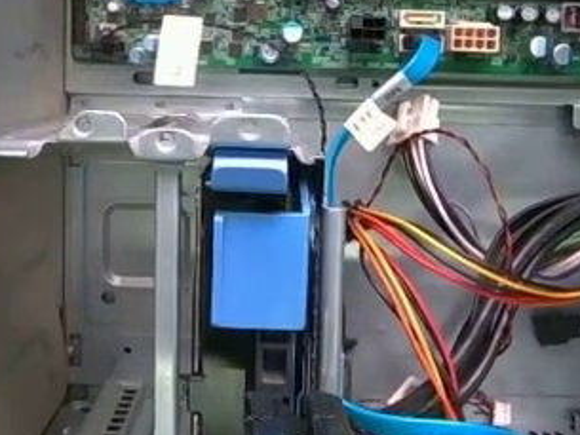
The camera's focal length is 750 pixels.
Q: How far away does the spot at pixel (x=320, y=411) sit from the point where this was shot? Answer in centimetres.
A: Roughly 15.3 cm from the viewpoint.
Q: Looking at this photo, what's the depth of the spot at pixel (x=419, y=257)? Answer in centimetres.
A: Roughly 25.5 cm from the viewpoint.
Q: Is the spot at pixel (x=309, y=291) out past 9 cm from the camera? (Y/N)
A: Y
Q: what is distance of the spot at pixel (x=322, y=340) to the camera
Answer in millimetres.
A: The spot at pixel (x=322, y=340) sits about 183 mm away.
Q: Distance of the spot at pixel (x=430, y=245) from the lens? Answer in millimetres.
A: It's 256 mm away.
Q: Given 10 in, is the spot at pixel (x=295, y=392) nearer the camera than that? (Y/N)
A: Y
